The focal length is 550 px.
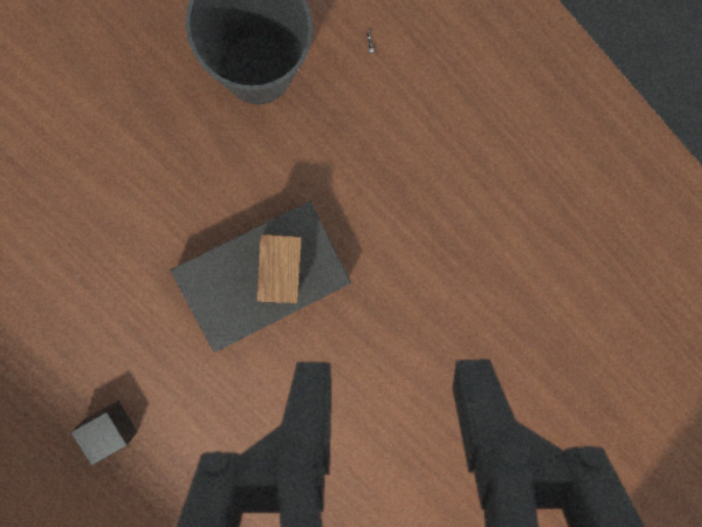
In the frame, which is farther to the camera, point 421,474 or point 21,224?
point 421,474

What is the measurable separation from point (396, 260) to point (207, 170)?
0.601 ft

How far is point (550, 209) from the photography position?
20.10 inches

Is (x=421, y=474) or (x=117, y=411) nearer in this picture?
(x=117, y=411)

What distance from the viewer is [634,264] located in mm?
523

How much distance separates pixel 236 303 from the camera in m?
0.45

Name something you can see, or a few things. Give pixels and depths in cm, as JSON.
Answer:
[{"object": "block", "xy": [279, 268], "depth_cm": 41.7}, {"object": "cube", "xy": [104, 432], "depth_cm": 44.3}, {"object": "cup", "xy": [250, 44], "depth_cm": 46.7}, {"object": "box", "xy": [235, 271], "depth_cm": 45.0}]

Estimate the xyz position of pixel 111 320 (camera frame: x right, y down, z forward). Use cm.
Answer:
(-20.5, 4.9, 47.0)

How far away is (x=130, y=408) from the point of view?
1.561ft

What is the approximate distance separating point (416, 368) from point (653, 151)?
0.996 feet

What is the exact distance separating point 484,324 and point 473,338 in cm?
1.6

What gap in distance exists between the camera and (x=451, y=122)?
49.5cm

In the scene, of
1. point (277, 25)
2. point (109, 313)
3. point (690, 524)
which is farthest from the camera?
point (690, 524)

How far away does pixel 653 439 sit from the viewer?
0.54 metres

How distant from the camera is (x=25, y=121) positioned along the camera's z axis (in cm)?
45.3

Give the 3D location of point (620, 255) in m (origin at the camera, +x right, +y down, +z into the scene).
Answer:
(0.256, -0.007, 0.521)

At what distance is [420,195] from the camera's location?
495 millimetres

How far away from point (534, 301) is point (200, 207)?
12.37 inches
